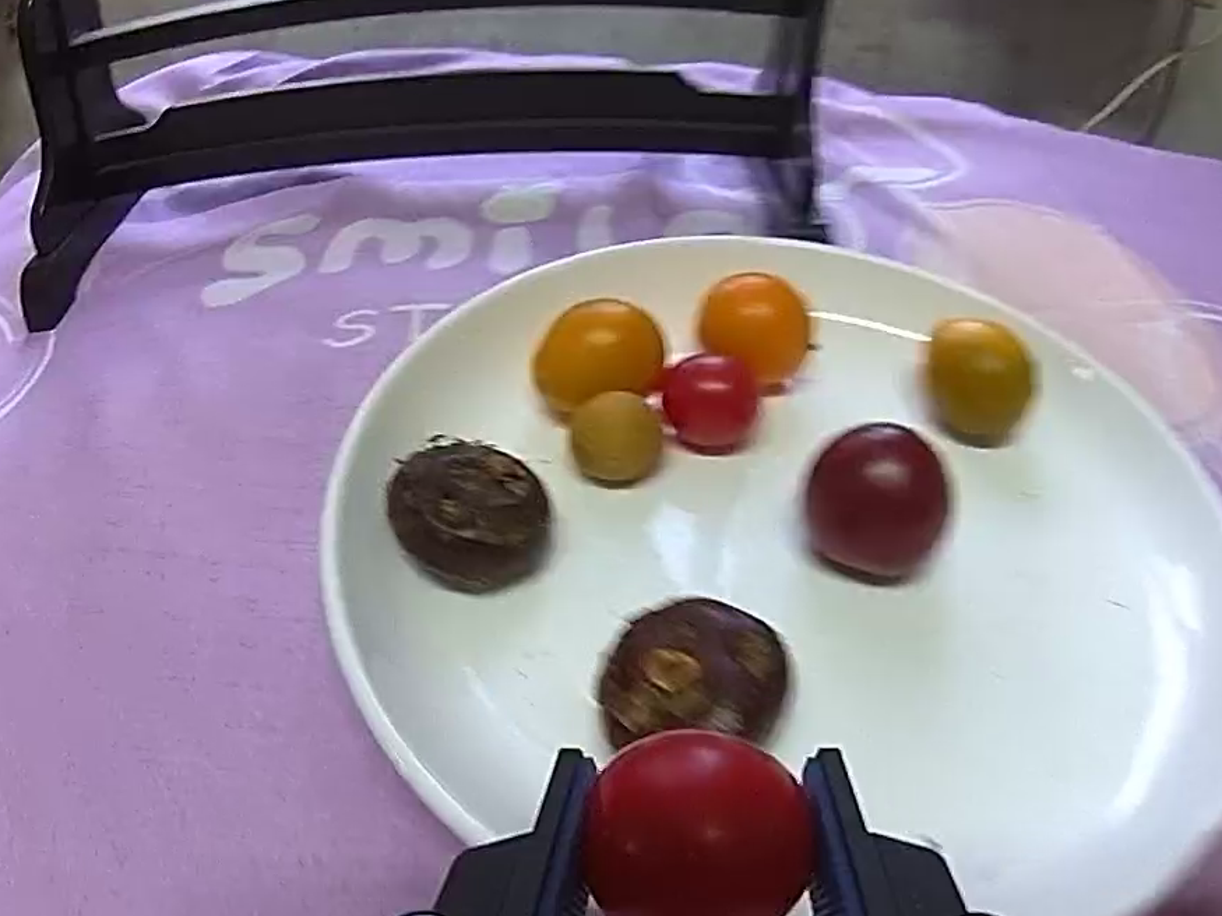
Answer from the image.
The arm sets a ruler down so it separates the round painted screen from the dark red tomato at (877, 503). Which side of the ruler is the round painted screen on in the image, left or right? Left
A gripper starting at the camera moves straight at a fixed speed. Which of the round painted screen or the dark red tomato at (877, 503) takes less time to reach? The dark red tomato
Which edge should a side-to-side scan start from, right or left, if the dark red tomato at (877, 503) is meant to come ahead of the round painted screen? Right
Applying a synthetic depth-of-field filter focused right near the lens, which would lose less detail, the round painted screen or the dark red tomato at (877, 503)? The dark red tomato
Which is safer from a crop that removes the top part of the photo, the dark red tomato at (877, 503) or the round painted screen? The dark red tomato
